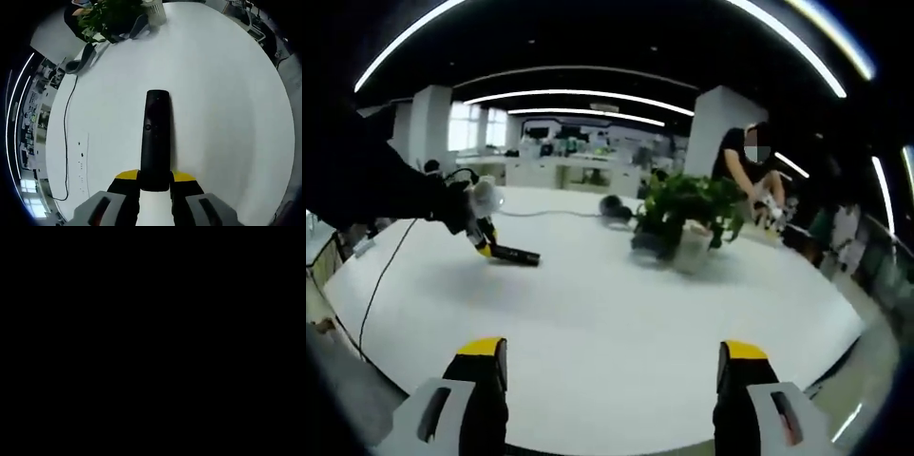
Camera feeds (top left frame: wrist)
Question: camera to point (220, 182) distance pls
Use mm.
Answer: 112 mm or so.

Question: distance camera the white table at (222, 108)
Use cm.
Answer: I'd say 14.0 cm.

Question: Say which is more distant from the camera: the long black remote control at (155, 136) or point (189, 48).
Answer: I'd go with point (189, 48).

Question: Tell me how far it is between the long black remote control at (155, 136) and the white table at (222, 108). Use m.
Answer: Close to 0.120 m.

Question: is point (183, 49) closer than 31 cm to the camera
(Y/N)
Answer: Y.

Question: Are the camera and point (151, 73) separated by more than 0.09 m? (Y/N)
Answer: Y.

